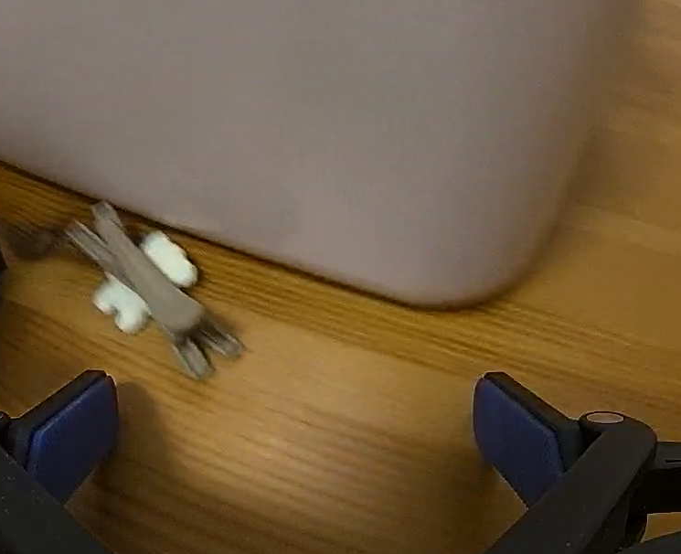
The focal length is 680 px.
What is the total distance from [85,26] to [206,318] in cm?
8.1

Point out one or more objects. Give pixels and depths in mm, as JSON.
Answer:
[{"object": "hair clips", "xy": [154, 287], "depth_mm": 176}, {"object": "basket", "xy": [237, 41], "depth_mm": 126}]

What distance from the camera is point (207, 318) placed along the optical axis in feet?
0.589

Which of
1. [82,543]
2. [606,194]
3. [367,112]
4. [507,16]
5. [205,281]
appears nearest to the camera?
[82,543]

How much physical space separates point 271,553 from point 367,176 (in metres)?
0.085

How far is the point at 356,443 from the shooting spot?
160 mm

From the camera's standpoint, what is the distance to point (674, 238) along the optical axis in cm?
21.2

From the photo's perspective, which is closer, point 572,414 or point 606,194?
point 572,414

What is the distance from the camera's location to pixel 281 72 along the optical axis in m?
0.129

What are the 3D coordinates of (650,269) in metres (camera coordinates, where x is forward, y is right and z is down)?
(0.202, 0.098, -0.001)

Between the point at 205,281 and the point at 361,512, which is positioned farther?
the point at 205,281

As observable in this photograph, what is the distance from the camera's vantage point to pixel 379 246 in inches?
6.37

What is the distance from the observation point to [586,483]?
0.080 metres

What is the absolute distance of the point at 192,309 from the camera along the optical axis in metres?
0.173

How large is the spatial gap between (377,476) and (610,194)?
0.432 ft

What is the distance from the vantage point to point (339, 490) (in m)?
0.152

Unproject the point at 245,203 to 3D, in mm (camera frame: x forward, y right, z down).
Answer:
(167, -23, -18)
